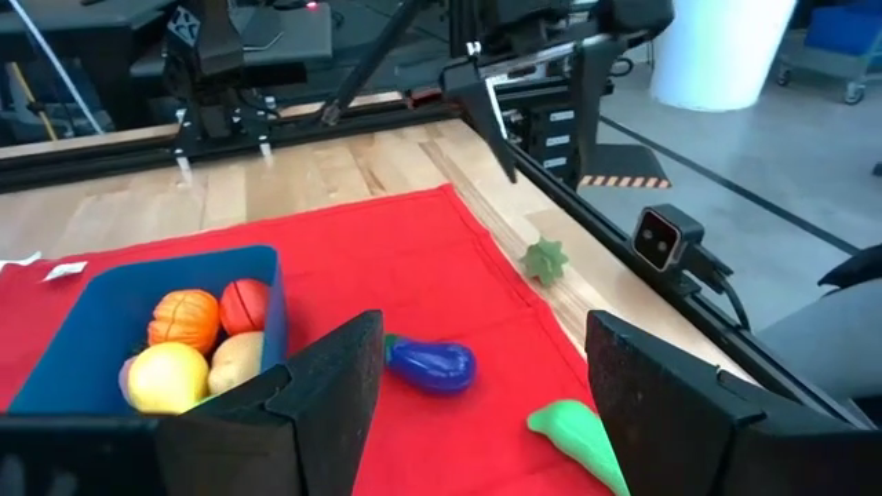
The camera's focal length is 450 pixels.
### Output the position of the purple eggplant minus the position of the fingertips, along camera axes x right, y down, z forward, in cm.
(-1.6, 5.3, 17.6)

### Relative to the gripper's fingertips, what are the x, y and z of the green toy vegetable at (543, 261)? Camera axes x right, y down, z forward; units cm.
(7.3, -1.2, 26.7)

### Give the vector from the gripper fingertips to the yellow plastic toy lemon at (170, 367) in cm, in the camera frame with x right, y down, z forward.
(-17.6, 5.0, 15.7)

